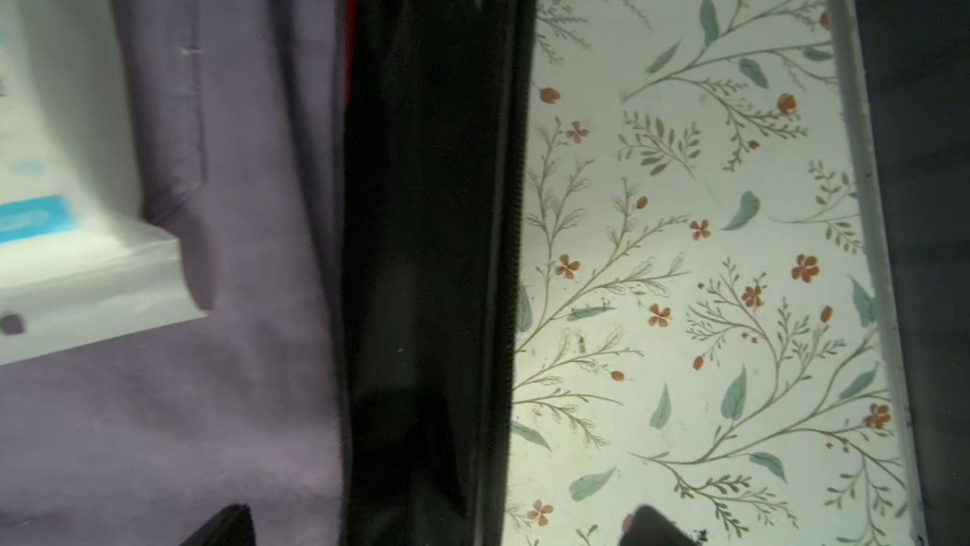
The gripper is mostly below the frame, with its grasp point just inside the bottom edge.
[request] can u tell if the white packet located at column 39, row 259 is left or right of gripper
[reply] left
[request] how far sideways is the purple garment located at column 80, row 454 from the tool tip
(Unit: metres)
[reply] left: 0.119
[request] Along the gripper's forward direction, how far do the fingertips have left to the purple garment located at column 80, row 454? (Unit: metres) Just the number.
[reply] 0.034
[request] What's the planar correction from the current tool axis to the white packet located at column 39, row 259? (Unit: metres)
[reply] left: 0.119; up: 0.048
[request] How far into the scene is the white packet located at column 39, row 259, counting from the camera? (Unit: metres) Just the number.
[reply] 0.115
